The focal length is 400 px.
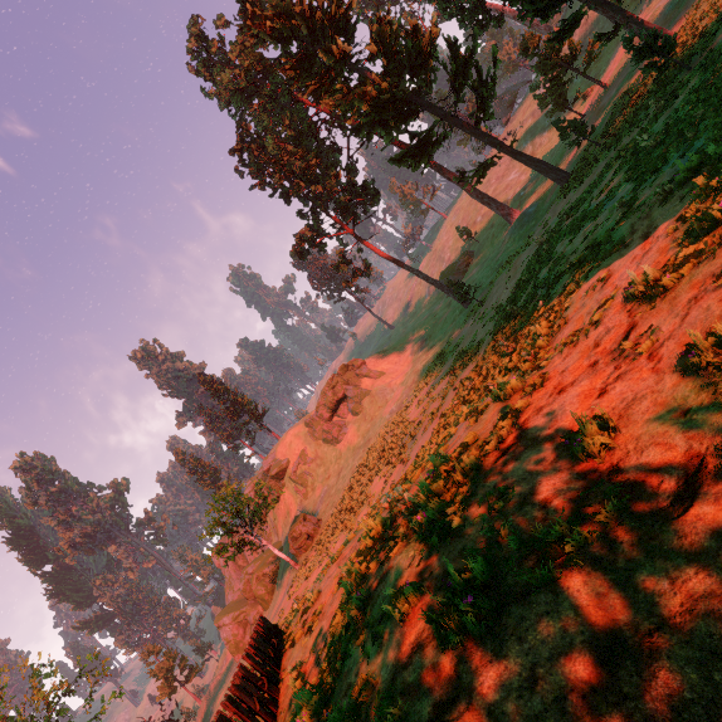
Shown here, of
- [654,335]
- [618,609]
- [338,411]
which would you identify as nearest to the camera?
[618,609]

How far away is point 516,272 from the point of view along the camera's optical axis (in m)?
30.5

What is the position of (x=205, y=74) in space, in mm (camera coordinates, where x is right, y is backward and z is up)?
(-17922, -46904, 32793)

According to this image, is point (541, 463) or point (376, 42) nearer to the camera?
point (541, 463)

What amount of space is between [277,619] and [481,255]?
144 ft

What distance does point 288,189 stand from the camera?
4225cm

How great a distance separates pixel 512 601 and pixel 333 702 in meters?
3.72

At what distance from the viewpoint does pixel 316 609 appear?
36.0 feet

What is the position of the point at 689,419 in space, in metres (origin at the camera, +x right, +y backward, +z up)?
(3.57, -4.49, -0.65)

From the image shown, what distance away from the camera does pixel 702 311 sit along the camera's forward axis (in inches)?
230

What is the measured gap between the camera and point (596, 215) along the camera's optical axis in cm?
1763

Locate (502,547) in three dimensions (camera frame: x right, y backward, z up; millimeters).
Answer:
(1588, -4516, -2112)

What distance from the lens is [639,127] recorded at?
913 inches

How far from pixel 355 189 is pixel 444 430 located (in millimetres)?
31792

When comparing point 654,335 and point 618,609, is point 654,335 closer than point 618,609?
No

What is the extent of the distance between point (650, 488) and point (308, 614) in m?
10.6

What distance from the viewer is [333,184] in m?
42.1

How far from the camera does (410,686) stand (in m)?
3.80

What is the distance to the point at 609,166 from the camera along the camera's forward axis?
23577 millimetres

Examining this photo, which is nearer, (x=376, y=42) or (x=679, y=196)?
(x=679, y=196)

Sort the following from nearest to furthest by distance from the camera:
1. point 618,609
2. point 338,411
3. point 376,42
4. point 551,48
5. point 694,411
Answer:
point 618,609 → point 694,411 → point 376,42 → point 551,48 → point 338,411

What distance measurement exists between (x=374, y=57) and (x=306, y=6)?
7462 millimetres

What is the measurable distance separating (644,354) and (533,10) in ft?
99.6
